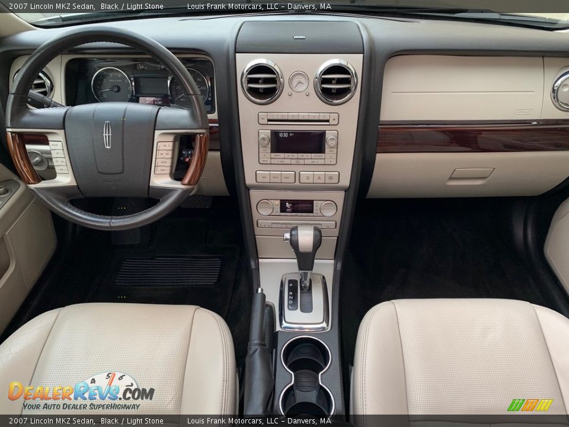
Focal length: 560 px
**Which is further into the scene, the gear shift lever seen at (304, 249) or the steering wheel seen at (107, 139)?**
That would be the gear shift lever.

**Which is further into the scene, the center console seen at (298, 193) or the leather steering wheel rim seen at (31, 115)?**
That would be the center console.

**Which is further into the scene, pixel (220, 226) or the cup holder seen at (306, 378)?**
That would be pixel (220, 226).

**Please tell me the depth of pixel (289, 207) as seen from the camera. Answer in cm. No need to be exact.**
Close to 130 cm.

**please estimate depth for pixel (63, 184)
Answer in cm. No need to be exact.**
Around 107 cm.

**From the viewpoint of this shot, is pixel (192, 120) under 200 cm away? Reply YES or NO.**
YES

